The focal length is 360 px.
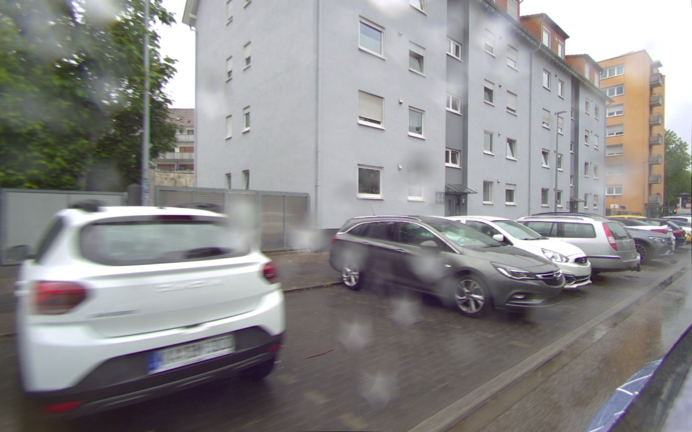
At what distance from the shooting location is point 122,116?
840 cm

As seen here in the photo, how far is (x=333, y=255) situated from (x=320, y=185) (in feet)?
15.5

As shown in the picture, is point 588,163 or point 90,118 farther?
point 588,163

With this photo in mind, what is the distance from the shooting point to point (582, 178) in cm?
3031

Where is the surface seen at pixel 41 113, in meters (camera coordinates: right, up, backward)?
(-6.58, 2.09, -7.87)

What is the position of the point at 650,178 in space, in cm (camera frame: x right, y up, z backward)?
(4299, 455, -4976)

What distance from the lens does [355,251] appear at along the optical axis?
7.28 metres

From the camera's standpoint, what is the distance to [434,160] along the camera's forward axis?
16.7 meters

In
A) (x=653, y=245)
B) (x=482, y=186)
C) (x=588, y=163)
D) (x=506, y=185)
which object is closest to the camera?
(x=653, y=245)

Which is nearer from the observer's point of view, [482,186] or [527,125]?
[482,186]

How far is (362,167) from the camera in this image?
14.1 m

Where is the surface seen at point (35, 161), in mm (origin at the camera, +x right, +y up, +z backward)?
(-6551, 1051, -7656)

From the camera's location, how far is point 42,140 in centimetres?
780

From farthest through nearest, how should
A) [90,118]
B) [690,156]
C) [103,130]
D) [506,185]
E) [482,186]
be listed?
1. [690,156]
2. [506,185]
3. [482,186]
4. [103,130]
5. [90,118]

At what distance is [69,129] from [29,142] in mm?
815

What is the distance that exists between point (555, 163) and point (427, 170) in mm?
15495

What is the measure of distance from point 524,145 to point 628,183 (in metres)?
39.2

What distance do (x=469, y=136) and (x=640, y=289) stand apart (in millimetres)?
12648

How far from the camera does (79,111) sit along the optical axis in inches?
320

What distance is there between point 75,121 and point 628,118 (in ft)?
208

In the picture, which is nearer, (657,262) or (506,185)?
(657,262)

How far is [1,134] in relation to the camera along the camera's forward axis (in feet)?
24.5

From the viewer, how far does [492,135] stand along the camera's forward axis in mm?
20759
